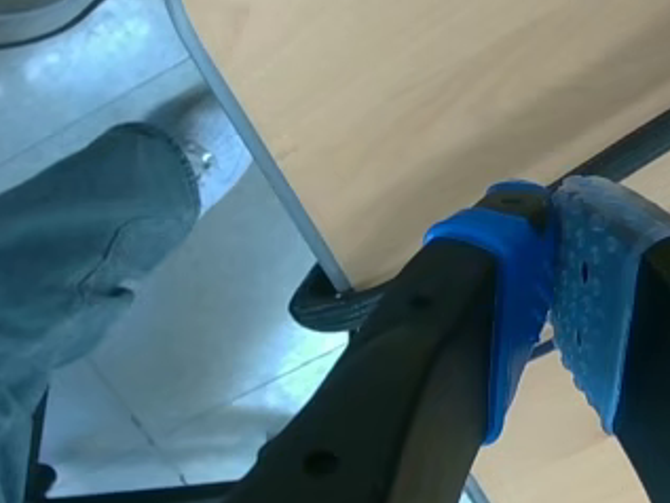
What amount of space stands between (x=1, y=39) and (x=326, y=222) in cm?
85.8

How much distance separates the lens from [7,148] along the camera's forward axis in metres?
1.133

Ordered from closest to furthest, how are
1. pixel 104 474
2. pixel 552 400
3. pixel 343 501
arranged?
pixel 343 501
pixel 552 400
pixel 104 474

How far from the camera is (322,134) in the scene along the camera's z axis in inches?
13.49

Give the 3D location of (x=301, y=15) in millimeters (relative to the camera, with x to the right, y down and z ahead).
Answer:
(-13, -91, 322)

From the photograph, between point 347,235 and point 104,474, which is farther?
point 104,474

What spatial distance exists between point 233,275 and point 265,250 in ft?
0.191

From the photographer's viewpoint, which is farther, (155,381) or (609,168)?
(155,381)

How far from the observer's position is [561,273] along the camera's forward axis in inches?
4.84

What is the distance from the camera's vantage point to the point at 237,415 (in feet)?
4.094

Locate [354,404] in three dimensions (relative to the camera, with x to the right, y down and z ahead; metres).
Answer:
(0.002, 0.014, 0.078)

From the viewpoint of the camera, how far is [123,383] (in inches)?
49.21

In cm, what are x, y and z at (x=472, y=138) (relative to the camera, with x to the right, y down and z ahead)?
(5.6, -4.6, 33.5)

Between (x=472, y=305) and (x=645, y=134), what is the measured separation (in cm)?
23.6

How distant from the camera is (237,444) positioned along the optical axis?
1269 mm

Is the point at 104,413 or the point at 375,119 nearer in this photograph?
the point at 375,119

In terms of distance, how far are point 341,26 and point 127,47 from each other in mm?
798

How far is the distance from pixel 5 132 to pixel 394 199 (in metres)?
0.900

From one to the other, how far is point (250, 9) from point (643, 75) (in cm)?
15.7

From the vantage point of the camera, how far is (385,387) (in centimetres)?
8.0

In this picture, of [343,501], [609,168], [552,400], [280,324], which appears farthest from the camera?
[280,324]

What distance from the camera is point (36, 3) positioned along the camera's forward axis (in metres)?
1.054

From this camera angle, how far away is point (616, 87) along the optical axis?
319 mm
